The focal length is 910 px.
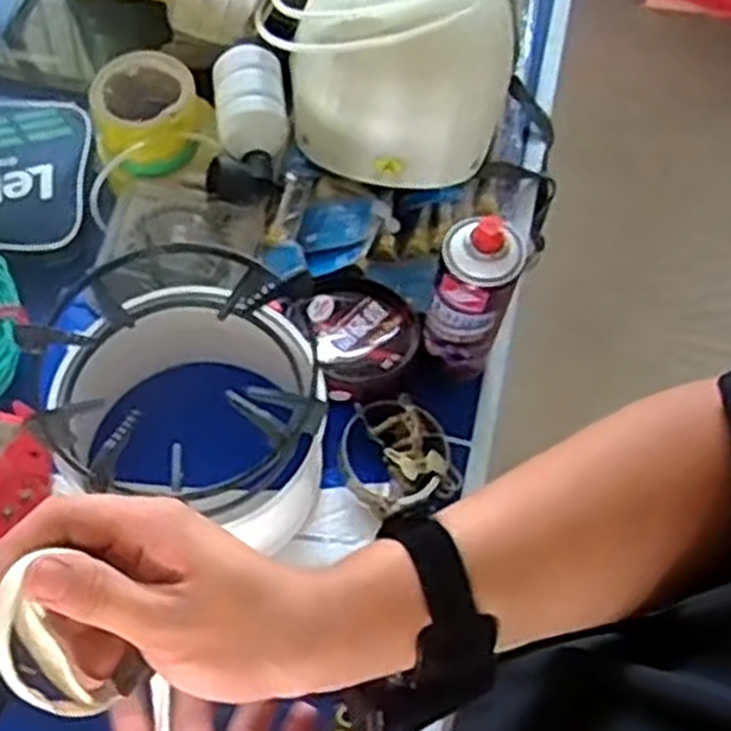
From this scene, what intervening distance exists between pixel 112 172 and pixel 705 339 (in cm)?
128.1

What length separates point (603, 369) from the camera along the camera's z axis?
6.084 ft

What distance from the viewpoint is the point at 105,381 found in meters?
0.826

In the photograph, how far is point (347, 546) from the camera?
2.477ft

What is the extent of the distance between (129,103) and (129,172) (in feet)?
0.243

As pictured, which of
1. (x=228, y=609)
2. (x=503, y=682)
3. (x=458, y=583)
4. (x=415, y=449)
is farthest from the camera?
(x=415, y=449)

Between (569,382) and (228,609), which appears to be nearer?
(228,609)

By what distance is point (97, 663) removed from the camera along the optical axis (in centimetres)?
35.1

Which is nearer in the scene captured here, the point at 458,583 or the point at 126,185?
the point at 458,583

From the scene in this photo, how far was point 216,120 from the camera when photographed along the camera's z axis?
0.889 m

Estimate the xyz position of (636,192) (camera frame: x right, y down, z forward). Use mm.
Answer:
(613, -390, 2224)

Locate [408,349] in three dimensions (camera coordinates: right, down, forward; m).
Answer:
(0.037, -0.013, 0.839)

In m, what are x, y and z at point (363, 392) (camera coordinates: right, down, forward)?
(-0.003, 0.025, 0.808)

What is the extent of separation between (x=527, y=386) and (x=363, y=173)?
1001 mm

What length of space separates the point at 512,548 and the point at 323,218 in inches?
21.65

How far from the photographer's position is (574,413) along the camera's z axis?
5.980ft

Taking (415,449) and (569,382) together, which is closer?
(415,449)

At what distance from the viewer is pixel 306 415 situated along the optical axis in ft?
2.109

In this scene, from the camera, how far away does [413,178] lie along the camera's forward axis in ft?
2.919

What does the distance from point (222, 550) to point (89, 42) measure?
85.9 cm

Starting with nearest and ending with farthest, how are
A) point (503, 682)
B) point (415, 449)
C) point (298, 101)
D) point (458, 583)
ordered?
1. point (458, 583)
2. point (503, 682)
3. point (415, 449)
4. point (298, 101)

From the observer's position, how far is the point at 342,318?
0.850 metres

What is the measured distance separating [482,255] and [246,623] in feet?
1.490
